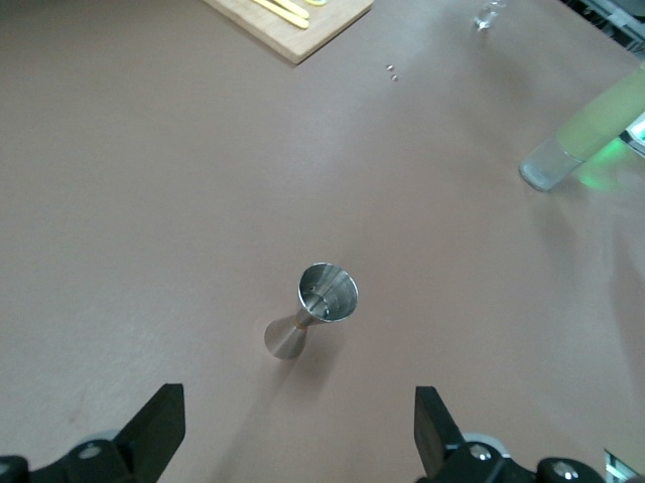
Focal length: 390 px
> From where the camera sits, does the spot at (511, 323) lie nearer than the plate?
no plate in this image
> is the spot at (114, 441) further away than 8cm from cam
yes
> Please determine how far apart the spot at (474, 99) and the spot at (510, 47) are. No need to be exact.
approximately 36cm
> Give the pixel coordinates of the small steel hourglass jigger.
(313, 320)
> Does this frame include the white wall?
no
